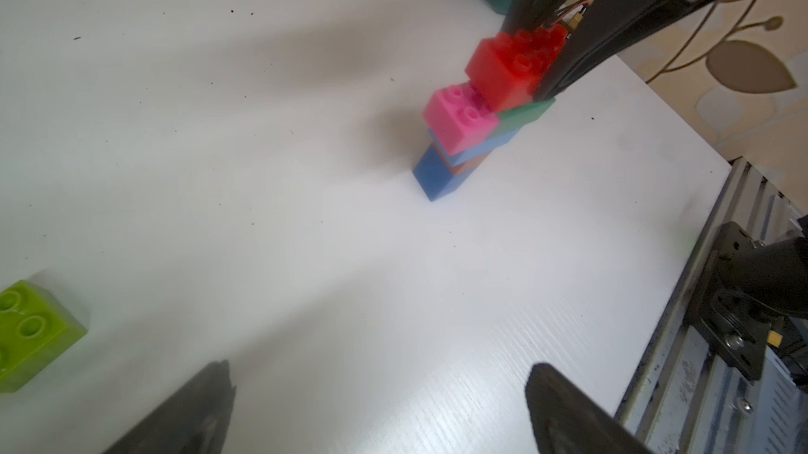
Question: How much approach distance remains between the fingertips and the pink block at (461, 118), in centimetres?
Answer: Approx. 11.6 cm.

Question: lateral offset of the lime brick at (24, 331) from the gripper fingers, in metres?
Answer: Left by 0.156 m.

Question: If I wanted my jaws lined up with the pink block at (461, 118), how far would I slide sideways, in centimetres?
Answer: Right by 4.7 cm.

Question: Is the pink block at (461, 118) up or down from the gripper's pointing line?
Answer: Up.

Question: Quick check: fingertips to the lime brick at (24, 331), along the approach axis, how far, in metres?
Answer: Approx. 0.033 m.

